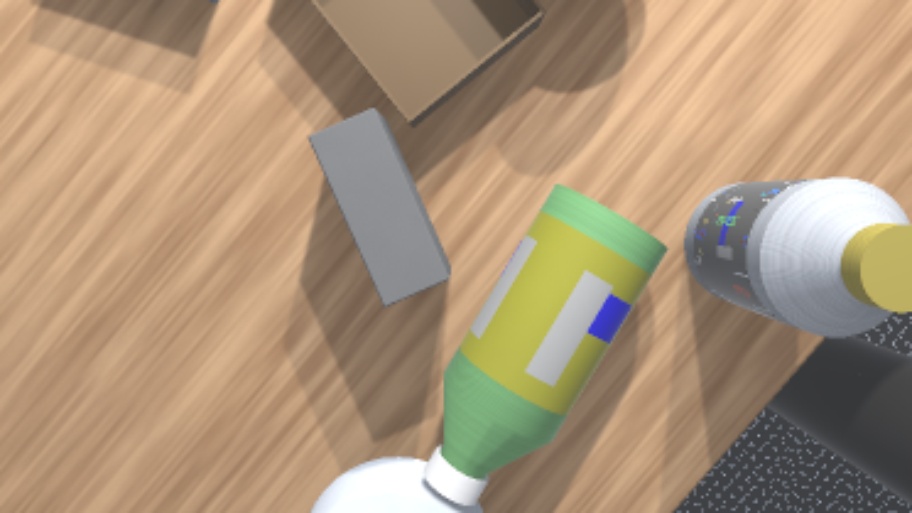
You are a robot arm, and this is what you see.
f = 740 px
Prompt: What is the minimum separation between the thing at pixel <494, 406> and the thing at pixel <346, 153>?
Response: 2.2 centimeters.

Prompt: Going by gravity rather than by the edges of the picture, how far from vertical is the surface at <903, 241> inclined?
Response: 90 deg.

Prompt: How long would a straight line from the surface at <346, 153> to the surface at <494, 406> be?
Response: 12.9 centimeters.

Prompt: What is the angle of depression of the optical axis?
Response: 85 deg.

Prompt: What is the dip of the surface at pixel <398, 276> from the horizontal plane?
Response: 0 deg.

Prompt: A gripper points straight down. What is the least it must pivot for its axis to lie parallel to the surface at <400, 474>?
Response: 0 deg.

